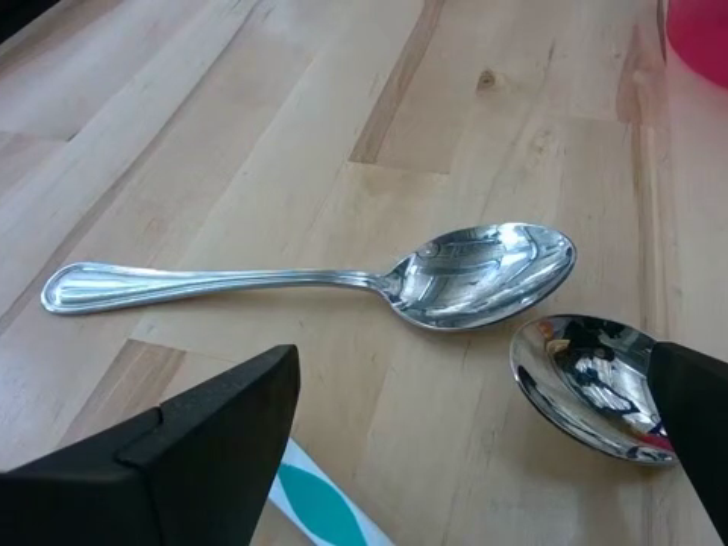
The remaining forward travel before the fingers are even with the metal spoon at (489,267) is 0.05m.
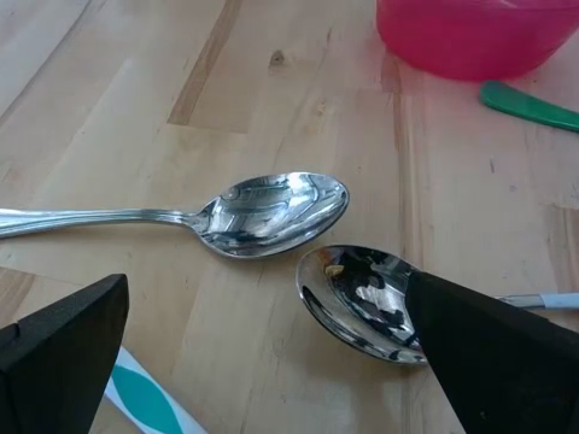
The remaining forward travel before the fingers are even with the pink bowl at (468,40) is 0.12m.
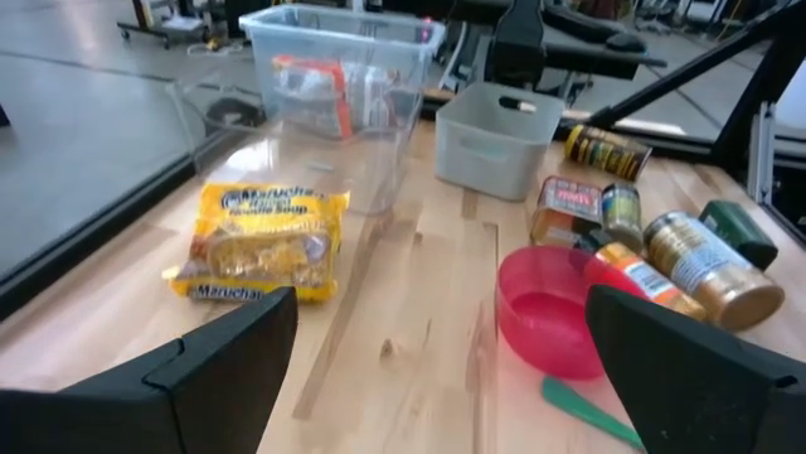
The remaining forward travel before the fingers are even with the yellow snack packet at (267,232) is 0.22m.
